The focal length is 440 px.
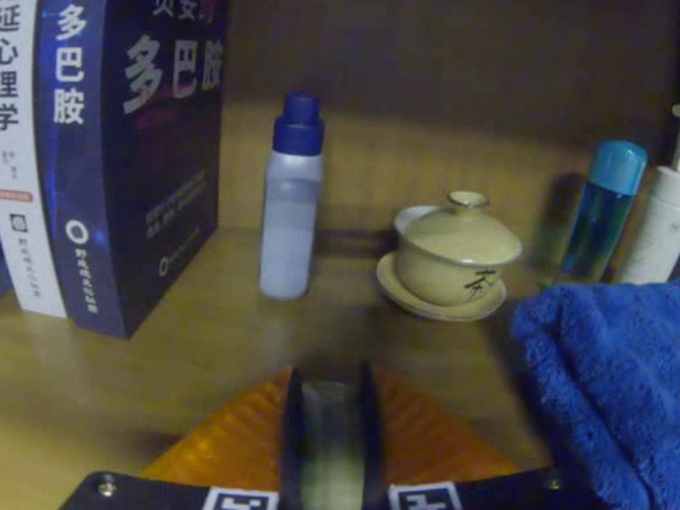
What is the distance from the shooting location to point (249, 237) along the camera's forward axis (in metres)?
0.350

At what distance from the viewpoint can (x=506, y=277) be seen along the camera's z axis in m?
0.343

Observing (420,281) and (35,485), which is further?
(420,281)

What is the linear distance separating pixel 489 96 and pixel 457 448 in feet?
0.983

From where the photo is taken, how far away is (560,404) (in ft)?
0.569

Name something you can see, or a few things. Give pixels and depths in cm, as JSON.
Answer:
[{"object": "folded blue plush towel", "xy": [665, 397], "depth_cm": 13.9}, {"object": "white pump dispenser", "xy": [672, 195], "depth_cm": 25.2}, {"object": "slim teal bottle", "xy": [602, 209], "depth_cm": 26.1}, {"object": "blue cap", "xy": [299, 132], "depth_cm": 23.4}, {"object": "saucer", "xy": [435, 312], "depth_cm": 26.4}, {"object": "light wooden worktop", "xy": [26, 404], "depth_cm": 16.1}]

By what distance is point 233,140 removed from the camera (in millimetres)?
326

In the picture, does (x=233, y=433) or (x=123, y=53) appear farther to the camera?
(x=123, y=53)

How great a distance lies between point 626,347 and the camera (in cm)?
16.9

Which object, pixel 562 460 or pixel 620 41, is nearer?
pixel 562 460

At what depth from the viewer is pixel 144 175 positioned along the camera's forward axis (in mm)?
213

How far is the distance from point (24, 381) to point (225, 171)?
23.6 cm

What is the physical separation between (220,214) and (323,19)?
7.80 inches

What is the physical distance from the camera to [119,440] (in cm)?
16.1

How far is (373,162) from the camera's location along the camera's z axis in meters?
0.335

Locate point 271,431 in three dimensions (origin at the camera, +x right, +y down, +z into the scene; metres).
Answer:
(-0.017, 0.053, 0.106)

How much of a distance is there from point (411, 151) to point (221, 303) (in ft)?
0.629

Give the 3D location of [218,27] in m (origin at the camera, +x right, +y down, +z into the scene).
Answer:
(-0.086, -0.181, 0.263)
